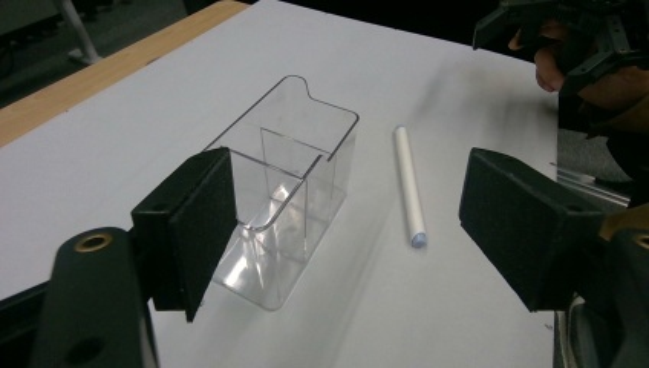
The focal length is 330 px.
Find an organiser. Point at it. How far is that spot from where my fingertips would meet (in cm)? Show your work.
Where the fingertips would meet: pixel (354, 190), depth ≈ 11.2 cm
Organiser: pixel (290, 140), depth ≈ 25.0 cm
Ahead = object depth - fingertip depth = 25.0 - 11.2 = 13.8 cm
Right of the fingertips ≈ -3.6 cm
Down from the fingertips ≈ -3.5 cm
Total distance = sqrt(ahead^2 + right^2 + down^2) = sqrt(13.8^2 + (-3.6)^2 + (-3.5)^2) = 14.7 cm
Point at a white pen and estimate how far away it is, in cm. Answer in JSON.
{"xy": [404, 155], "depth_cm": 33.0}
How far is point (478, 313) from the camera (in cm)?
23.7
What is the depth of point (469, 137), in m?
0.37
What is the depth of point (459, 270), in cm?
25.9
